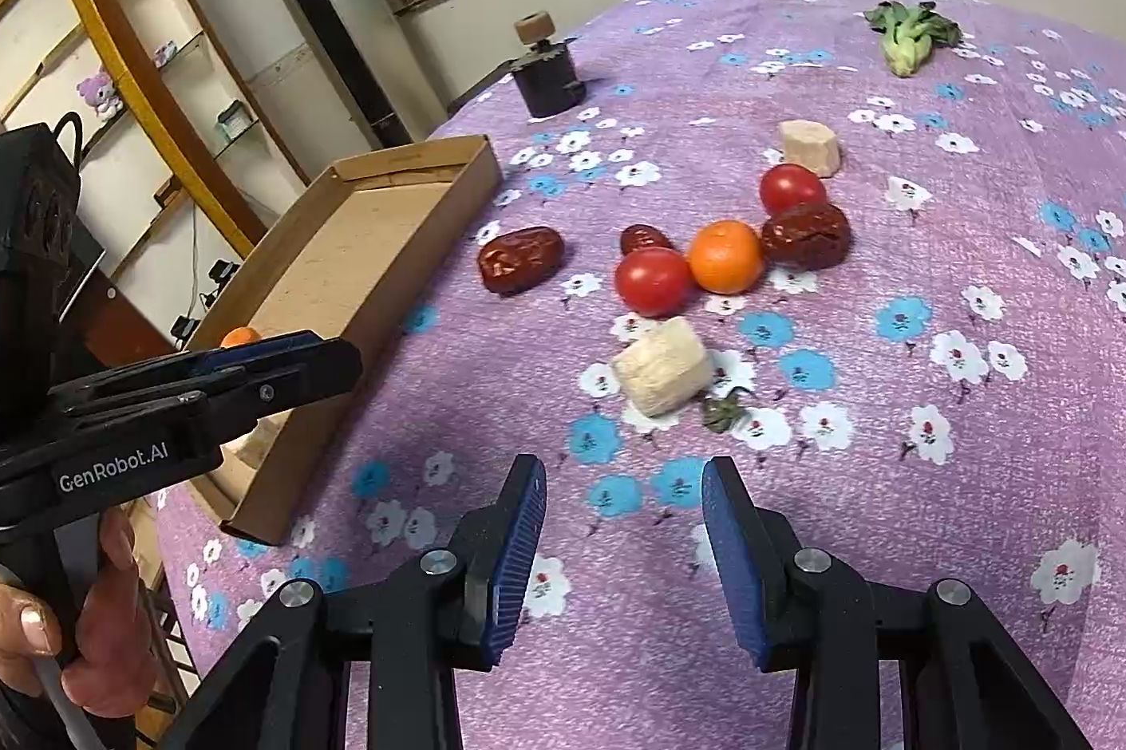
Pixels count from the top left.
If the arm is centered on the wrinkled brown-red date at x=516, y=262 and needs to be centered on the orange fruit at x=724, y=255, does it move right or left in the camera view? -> Right
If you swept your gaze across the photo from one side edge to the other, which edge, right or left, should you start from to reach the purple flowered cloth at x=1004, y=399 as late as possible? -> Left
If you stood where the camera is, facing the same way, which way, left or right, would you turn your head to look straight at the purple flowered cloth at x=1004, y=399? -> Right
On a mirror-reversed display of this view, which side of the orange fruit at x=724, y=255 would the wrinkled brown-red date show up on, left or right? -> Right
